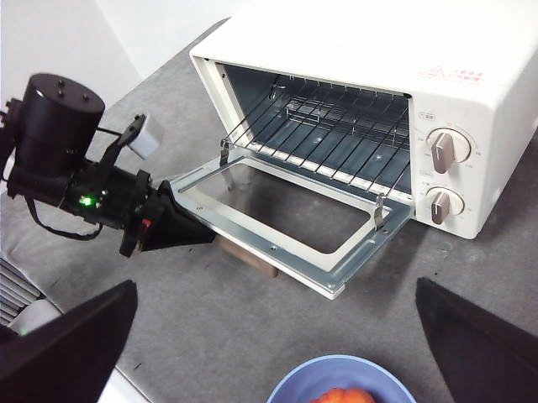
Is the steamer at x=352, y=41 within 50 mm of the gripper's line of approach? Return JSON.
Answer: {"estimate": false}
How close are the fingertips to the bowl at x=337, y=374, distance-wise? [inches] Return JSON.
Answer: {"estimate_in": 10.2}
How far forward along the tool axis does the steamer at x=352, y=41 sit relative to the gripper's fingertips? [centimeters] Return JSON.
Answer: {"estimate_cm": 30.2}
